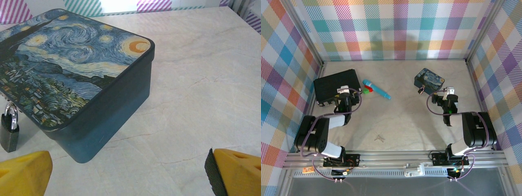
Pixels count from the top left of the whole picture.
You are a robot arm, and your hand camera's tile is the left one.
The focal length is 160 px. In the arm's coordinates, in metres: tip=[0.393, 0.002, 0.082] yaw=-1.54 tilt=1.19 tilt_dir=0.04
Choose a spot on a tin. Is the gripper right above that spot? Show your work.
Tin: at (77, 77)
Going straight down, the gripper lands at: (134, 189)
Offset right in the picture ≈ -0.043 m
Offset up in the picture ≈ 0.066 m
Picture right, in the arm's axes = (cos(yaw), sin(yaw)) = (cos(-1.54), sin(-1.54)) = (0.031, -1.000)
Picture up, in the arm's axes = (-sin(yaw), cos(yaw)) = (1.000, 0.031)
Move = offset right × picture right + offset up × picture up = -0.043 × (0.031, -1.000) + 0.066 × (1.000, 0.031) = (0.065, 0.045) m
Goal = tip + move = (0.393, 0.002) + (0.065, 0.045) = (0.458, 0.047) m
Length of the move = √(0.065² + 0.045²) = 0.079 m
Lined up (within 0.02 m)? 0.079 ≥ 0.02, so no
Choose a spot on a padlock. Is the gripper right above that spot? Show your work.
Padlock: at (9, 129)
Going straight down, the gripper lands at: (134, 189)
Offset right in the picture ≈ -0.124 m
Offset up in the picture ≈ 0.049 m
Picture right, in the arm's axes = (cos(yaw), sin(yaw)) = (cos(-1.54), sin(-1.54)) = (0.031, -1.000)
Picture up, in the arm's axes = (-sin(yaw), cos(yaw)) = (1.000, 0.031)
Move = offset right × picture right + offset up × picture up = -0.124 × (0.031, -1.000) + 0.049 × (1.000, 0.031) = (0.045, 0.126) m
Goal = tip + move = (0.393, 0.002) + (0.045, 0.126) = (0.438, 0.128) m
Length of the move = √(0.045² + 0.126²) = 0.134 m
Lined up (within 0.02 m)? 0.134 ≥ 0.02, so no
